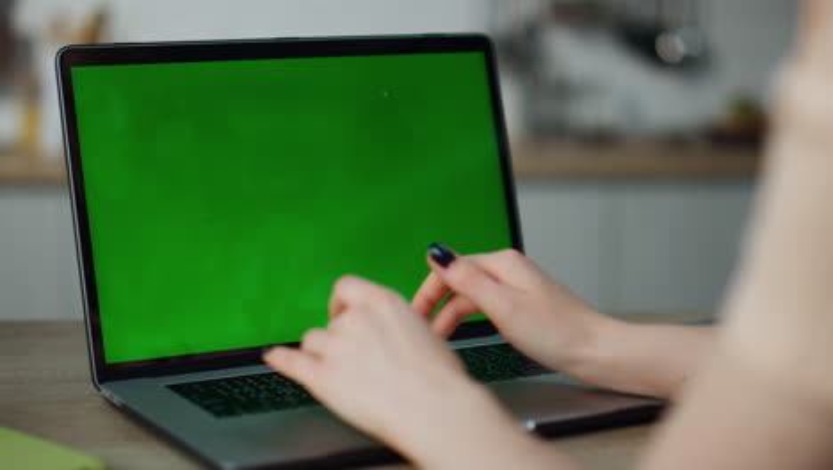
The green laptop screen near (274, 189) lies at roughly 1308 millimetres from the camera.
